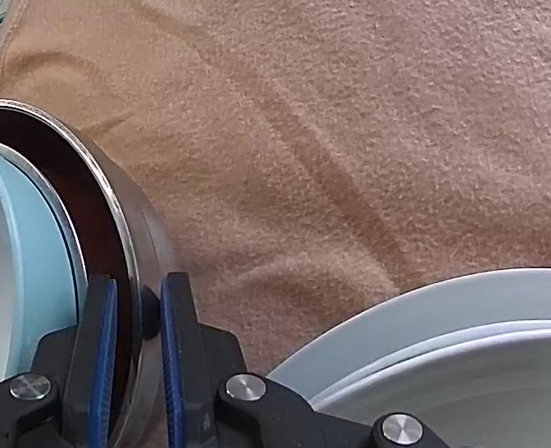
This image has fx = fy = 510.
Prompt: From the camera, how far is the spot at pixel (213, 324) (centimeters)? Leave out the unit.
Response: 18.4

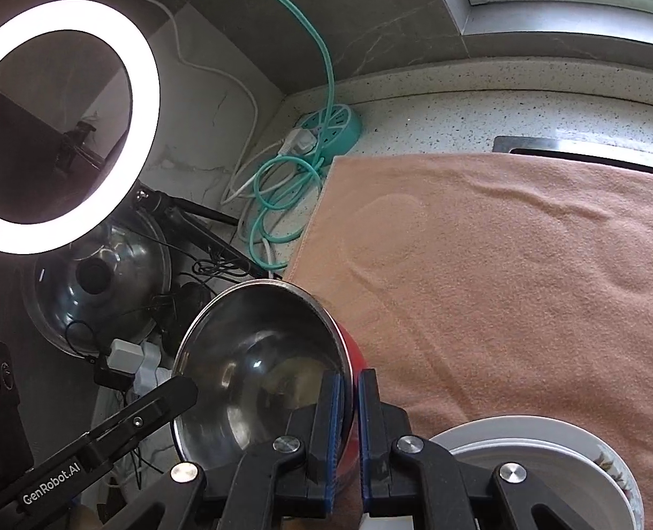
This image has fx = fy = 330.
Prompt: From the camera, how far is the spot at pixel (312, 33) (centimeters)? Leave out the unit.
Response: 29.3

